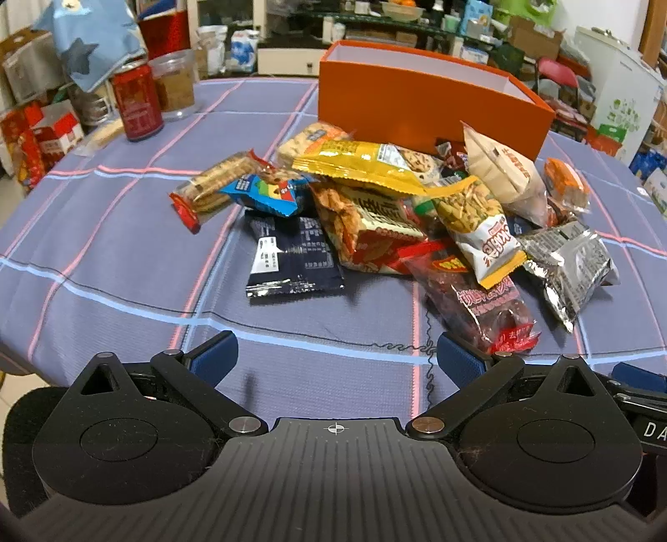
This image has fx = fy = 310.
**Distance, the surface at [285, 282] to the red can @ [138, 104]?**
That's roughly 13.9 inches.

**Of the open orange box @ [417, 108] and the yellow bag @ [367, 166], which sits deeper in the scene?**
The open orange box, I'd say.

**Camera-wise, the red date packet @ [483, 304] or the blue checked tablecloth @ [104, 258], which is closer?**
The red date packet is closer to the camera.

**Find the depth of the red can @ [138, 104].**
That's 12.7 inches.

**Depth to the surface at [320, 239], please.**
I'd estimate 8.7 inches.

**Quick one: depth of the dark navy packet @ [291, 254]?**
The dark navy packet @ [291, 254] sits about 8.4 inches away.

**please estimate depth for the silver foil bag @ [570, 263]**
It's about 7.8 inches away.

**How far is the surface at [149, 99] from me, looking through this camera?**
Close to 13.0 inches.

